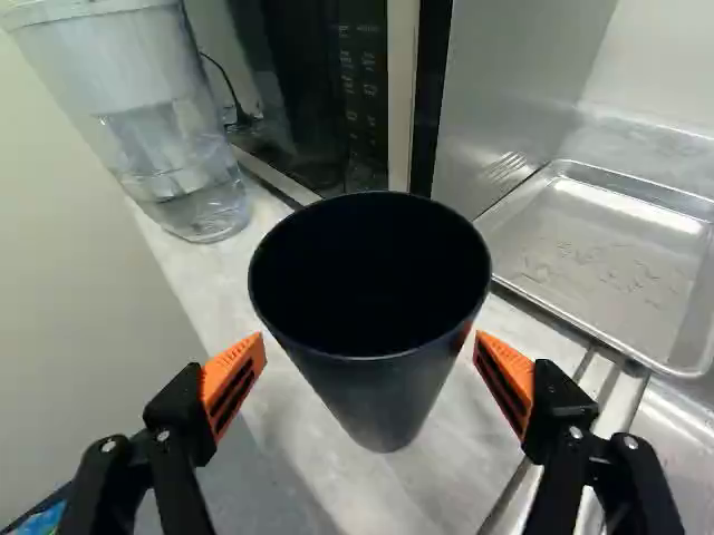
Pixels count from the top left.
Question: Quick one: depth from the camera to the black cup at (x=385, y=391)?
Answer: 8.9cm

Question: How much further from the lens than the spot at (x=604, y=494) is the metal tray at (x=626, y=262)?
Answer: 20.5cm

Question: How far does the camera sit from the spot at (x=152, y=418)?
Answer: 10.1cm

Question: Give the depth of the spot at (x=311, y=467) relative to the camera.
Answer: 19.7cm

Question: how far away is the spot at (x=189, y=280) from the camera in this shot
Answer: 34.1cm

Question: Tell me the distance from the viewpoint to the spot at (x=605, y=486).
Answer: 10.2cm

